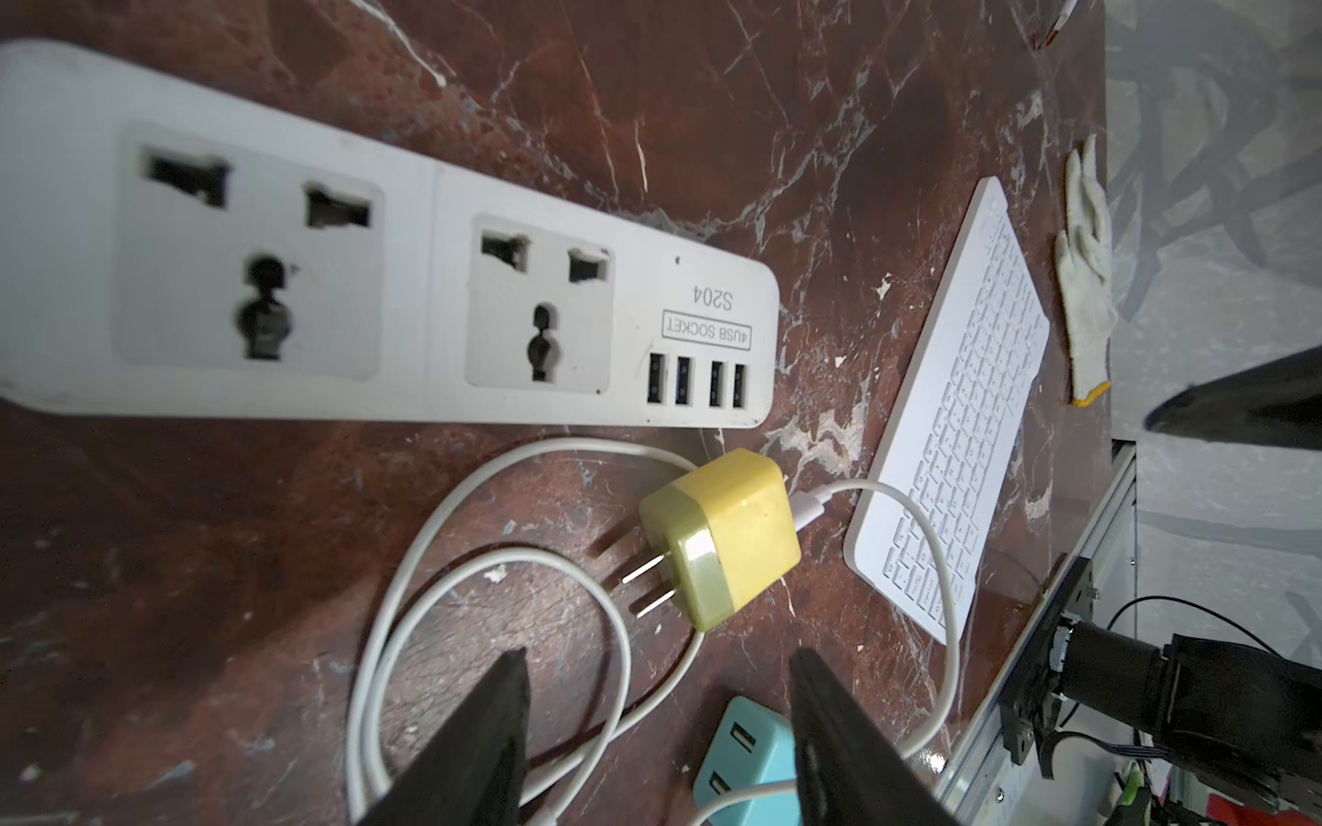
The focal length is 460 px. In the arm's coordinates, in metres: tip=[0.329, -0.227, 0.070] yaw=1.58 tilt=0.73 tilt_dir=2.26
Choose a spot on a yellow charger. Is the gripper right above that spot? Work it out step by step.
Yellow charger: at (718, 520)
Spot straight below the gripper: (549, 579)
Offset right in the image: about 0.043 m
Offset up in the image: about 0.017 m
Image right, in the arm's axes = (cos(yaw), sin(yaw)) = (cos(1.58), sin(1.58)) = (-0.009, 1.000)
Image up, in the arm's axes = (-sin(yaw), cos(yaw)) = (-1.000, -0.009)
Move = offset right * image right + offset up * image up = 0.043 * (-0.009, 1.000) + 0.017 * (-1.000, -0.009) = (-0.017, 0.043) m
Goal = tip + move = (0.329, -0.227) + (-0.017, 0.043) = (0.312, -0.184) m
Length of the move = sqrt((-0.017)^2 + 0.043^2) = 0.046 m
Lined up (within 0.02 m)? 0.046 >= 0.02, so no
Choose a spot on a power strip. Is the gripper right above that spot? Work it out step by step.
Power strip: at (259, 265)
Spot straight below the gripper: (549, 579)
Offset right in the image: about -0.063 m
Offset up in the image: about 0.074 m
Image right, in the arm's axes = (cos(yaw), sin(yaw)) = (cos(1.58), sin(1.58)) = (-0.009, 1.000)
Image up, in the arm's axes = (-sin(yaw), cos(yaw)) = (-1.000, -0.009)
Move = offset right * image right + offset up * image up = -0.063 * (-0.009, 1.000) + 0.074 * (-1.000, -0.009) = (-0.073, -0.064) m
Goal = tip + move = (0.329, -0.227) + (-0.073, -0.064) = (0.256, -0.291) m
Length of the move = sqrt((-0.073)^2 + (-0.064)^2) = 0.097 m
Lined up (within 0.02 m)? 0.097 >= 0.02, so no
